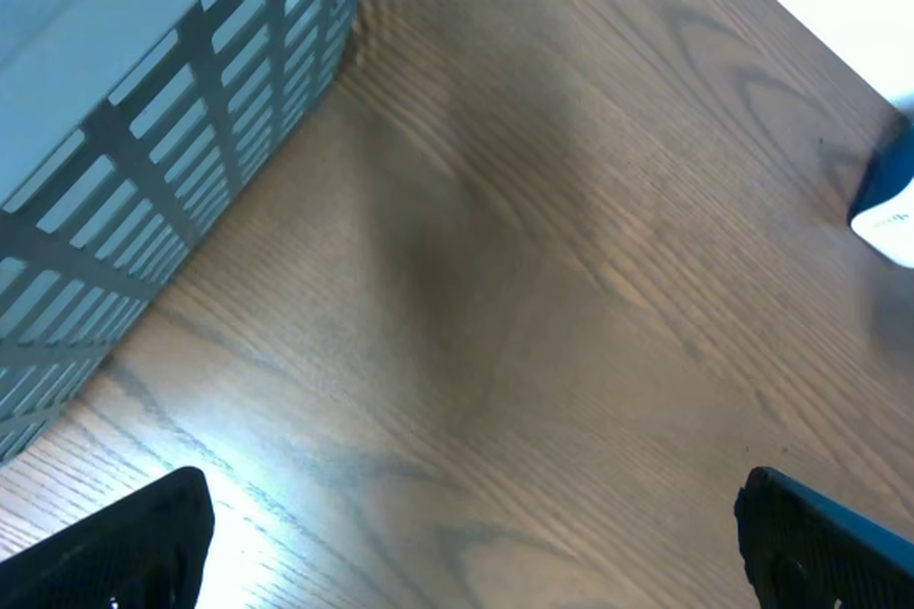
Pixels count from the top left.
Q: What lateral offset separates the grey slatted basket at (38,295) from the gripper's fingertips? Answer in mm. Leave out the unit. Count right as positive.
A: -145
Q: Depth to the grey slatted basket, please. Answer in mm. Leave out the unit.
A: 184
